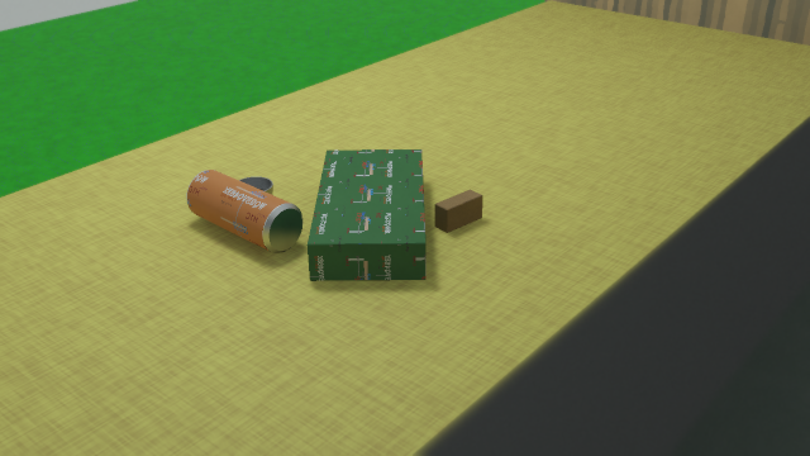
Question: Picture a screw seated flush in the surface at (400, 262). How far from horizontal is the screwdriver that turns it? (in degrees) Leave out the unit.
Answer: 0

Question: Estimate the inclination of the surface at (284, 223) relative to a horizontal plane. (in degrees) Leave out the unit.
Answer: 90

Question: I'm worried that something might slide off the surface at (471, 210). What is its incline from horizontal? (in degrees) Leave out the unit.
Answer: 90

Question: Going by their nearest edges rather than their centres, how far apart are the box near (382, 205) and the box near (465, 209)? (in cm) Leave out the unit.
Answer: 1

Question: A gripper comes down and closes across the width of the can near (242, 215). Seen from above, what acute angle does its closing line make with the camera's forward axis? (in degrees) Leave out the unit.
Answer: 41

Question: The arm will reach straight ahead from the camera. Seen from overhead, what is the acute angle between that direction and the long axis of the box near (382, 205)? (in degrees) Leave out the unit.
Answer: 0

